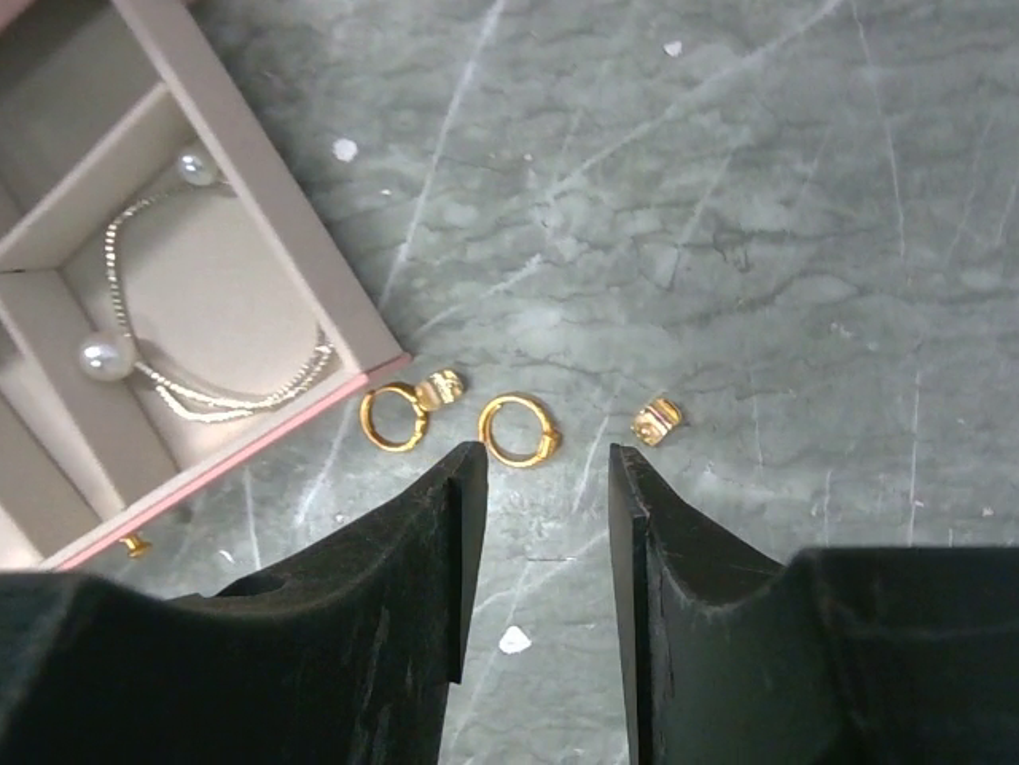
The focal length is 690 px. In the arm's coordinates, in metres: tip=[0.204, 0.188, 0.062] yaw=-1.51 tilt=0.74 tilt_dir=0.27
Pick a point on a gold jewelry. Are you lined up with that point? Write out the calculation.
Gold jewelry: at (519, 399)
Where the gripper would land, going straight down: (589, 414)
Gap right in the picture: about -0.021 m
Gap up in the picture: about 0.004 m
Picture right, in the arm's axes = (cos(yaw), sin(yaw)) = (cos(-1.51), sin(-1.51)) = (0.061, -0.998)
Picture up, in the arm's axes = (-sin(yaw), cos(yaw)) = (0.998, 0.061)
Move = gap right * picture right + gap up * picture up = -0.021 * (0.061, -0.998) + 0.004 * (0.998, 0.061) = (0.003, 0.021) m
Target = tip + move = (0.204, 0.188) + (0.003, 0.021) = (0.207, 0.209) m
Distance to move = sqrt(0.003^2 + 0.021^2) = 0.021 m
Lined up (within 0.02 m)? 0.021 >= 0.02, so no
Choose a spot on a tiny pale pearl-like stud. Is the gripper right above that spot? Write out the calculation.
Tiny pale pearl-like stud: at (107, 354)
Where the gripper would land, going straight down: (589, 414)
Gap right in the picture: about -0.143 m
Gap up in the picture: about 0.018 m
Picture right, in the arm's axes = (cos(yaw), sin(yaw)) = (cos(-1.51), sin(-1.51)) = (0.061, -0.998)
Picture up, in the arm's axes = (-sin(yaw), cos(yaw)) = (0.998, 0.061)
Move = gap right * picture right + gap up * picture up = -0.143 * (0.061, -0.998) + 0.018 * (0.998, 0.061) = (0.009, 0.144) m
Target = tip + move = (0.204, 0.188) + (0.009, 0.144) = (0.213, 0.332) m
Distance to move = sqrt(0.009^2 + 0.144^2) = 0.144 m
Lined up (within 0.02 m)? 0.144 >= 0.02, so no
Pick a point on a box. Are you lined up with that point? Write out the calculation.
Box: at (42, 455)
Where the gripper would land, going straight down: (589, 414)
Gap right in the picture: about -0.185 m
Gap up in the picture: about -0.019 m
Picture right, in the arm's axes = (cos(yaw), sin(yaw)) = (cos(-1.51), sin(-1.51)) = (0.061, -0.998)
Picture up, in the arm's axes = (-sin(yaw), cos(yaw)) = (0.998, 0.061)
Move = gap right * picture right + gap up * picture up = -0.185 * (0.061, -0.998) + (-0.019) * (0.998, 0.061) = (-0.030, 0.183) m
Target = tip + move = (0.204, 0.188) + (-0.030, 0.183) = (0.174, 0.371) m
Distance to move = sqrt((-0.030)^2 + 0.183^2) = 0.185 m
Lined up (within 0.02 m)? 0.185 >= 0.02, so no
